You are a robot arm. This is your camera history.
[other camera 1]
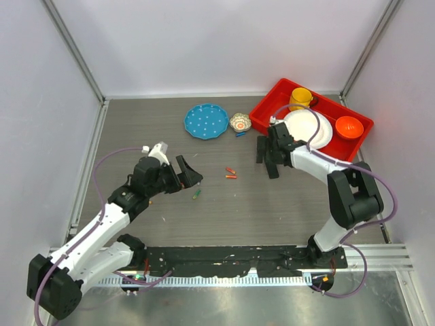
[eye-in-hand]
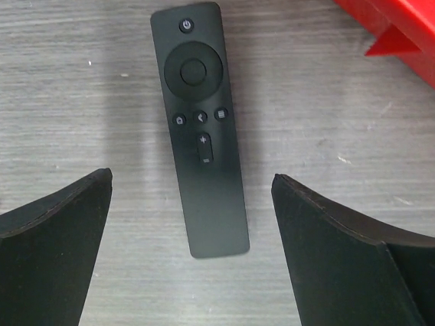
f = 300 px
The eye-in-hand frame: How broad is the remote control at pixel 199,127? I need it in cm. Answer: 3.7 cm.
